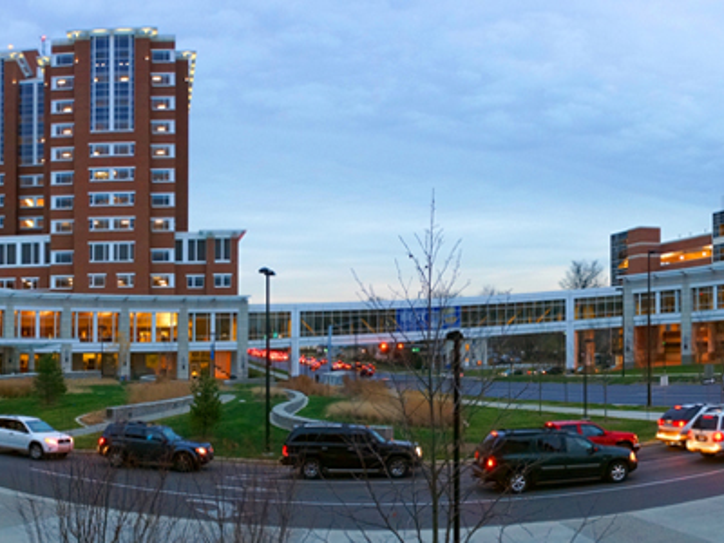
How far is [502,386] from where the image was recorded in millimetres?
61011

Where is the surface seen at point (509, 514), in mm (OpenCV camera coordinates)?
(2880, 4733, 18425)

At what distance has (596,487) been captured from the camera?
73.4ft

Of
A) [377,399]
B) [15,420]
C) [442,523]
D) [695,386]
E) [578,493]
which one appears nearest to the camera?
[442,523]

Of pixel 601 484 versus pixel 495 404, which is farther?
pixel 495 404

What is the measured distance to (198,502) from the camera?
21.6 metres

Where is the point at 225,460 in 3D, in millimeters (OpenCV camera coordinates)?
(-3924, 5518, 28522)

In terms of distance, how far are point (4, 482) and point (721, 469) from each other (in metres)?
18.8

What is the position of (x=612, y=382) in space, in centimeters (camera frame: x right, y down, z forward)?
(1819, 807, 6797)

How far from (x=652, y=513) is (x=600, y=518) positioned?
127 cm

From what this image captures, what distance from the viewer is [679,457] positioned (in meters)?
27.4

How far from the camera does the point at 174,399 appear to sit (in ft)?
161

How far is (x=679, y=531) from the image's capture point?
16774 mm

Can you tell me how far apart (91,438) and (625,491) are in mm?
21290

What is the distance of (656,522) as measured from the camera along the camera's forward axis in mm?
17578

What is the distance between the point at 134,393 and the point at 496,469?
34598 mm

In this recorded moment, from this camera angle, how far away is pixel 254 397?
5629cm

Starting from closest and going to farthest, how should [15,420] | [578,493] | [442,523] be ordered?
[442,523]
[578,493]
[15,420]

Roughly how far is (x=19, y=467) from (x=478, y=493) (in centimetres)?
1412

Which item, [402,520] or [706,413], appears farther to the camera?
[706,413]

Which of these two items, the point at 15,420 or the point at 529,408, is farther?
the point at 529,408

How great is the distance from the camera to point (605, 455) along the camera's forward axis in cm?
2285

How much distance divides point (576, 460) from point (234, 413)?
24219 millimetres
